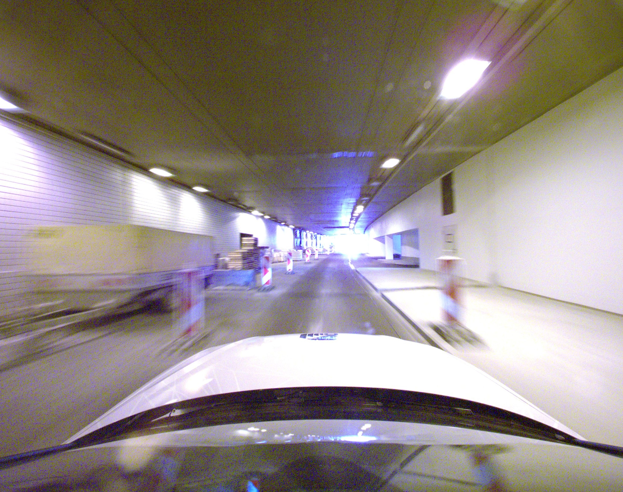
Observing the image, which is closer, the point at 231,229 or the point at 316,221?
the point at 231,229

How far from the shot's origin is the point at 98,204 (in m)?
6.81

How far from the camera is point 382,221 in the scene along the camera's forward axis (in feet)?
78.0

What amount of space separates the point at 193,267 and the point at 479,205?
29.4ft

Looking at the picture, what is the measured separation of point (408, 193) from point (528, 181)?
25.6 feet

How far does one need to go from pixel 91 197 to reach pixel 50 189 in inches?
38.2

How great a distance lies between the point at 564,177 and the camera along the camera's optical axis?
16.3ft

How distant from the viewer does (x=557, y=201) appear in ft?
16.8

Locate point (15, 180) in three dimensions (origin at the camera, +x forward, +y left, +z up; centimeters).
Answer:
(504, 649, 138)

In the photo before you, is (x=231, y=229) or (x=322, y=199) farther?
(x=231, y=229)

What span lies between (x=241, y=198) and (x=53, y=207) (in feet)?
28.5

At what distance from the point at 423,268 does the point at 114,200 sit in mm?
13472

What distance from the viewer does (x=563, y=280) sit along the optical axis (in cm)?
506

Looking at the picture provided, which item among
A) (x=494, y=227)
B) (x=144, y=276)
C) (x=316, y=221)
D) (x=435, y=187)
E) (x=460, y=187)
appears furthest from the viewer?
(x=316, y=221)

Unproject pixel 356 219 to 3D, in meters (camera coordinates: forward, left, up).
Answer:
(26.91, -4.73, 2.84)

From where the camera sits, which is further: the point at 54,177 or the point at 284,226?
the point at 284,226

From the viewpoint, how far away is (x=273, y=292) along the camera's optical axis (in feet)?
25.6

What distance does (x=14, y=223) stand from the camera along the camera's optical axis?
4.98m

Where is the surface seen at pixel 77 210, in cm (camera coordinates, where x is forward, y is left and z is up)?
(622, 637, 90)

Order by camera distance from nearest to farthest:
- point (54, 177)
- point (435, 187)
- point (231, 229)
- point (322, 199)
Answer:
point (54, 177)
point (435, 187)
point (322, 199)
point (231, 229)

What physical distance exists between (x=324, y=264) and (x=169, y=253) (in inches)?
577

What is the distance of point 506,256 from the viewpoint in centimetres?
662

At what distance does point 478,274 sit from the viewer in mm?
7916
